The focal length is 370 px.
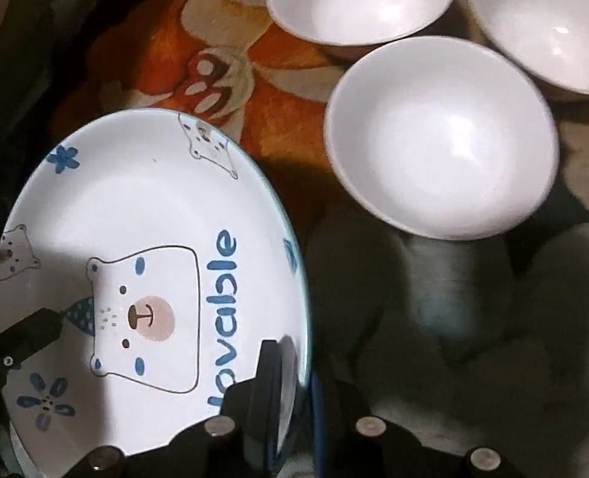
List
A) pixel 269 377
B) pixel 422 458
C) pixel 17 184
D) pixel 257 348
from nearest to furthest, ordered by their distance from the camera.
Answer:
pixel 422 458
pixel 269 377
pixel 257 348
pixel 17 184

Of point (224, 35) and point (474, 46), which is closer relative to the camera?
point (474, 46)

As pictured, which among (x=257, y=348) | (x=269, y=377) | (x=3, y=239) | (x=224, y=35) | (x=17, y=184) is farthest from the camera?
(x=17, y=184)

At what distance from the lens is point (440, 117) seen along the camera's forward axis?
18.6 centimetres

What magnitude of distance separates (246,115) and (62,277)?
0.16 m

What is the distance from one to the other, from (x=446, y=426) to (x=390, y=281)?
8.8 cm

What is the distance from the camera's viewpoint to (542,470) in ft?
0.48

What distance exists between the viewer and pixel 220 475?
0.06 metres

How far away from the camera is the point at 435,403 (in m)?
0.17

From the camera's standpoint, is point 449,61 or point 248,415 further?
point 449,61

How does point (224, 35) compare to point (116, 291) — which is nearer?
point (116, 291)

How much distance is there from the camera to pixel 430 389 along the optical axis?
178 millimetres

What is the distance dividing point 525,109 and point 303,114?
136 mm

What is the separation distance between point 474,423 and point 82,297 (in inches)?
8.77

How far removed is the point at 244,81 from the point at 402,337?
203mm

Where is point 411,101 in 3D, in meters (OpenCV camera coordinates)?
(0.064, -0.076, 0.187)

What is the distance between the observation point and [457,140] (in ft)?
0.60

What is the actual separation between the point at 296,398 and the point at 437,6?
8.25 inches

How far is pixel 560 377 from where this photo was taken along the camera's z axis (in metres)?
0.15

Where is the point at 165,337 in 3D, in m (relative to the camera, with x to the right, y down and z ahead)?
(-0.059, 0.044, 0.157)

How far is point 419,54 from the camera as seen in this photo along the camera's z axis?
6.71 inches

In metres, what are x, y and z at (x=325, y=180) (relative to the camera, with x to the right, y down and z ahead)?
(0.018, -0.035, 0.219)

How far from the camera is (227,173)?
14.1 cm
